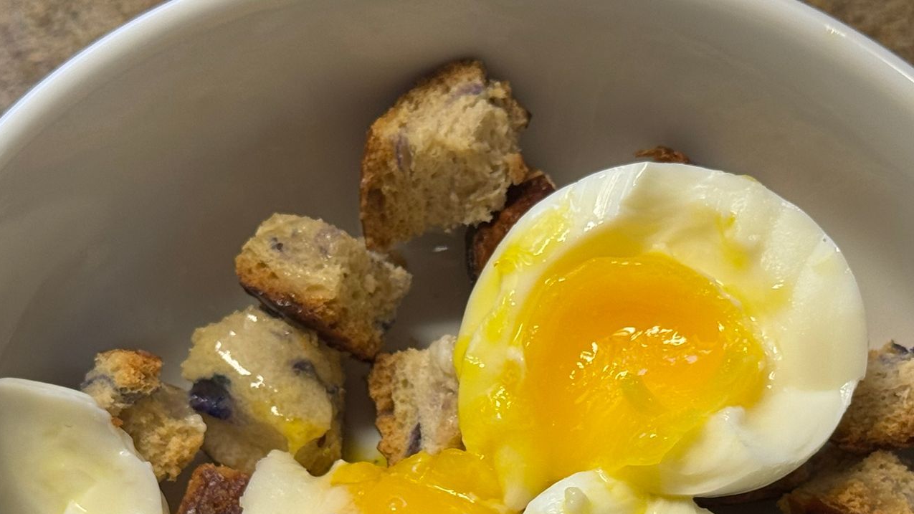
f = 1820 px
Hey, how wide's the soft-boiled egg half @ (659,336), in cm? Digits only.
4.6
1 centimeter of clearance, enough for the runny egg yolk @ (629,361)? Yes or no?
no
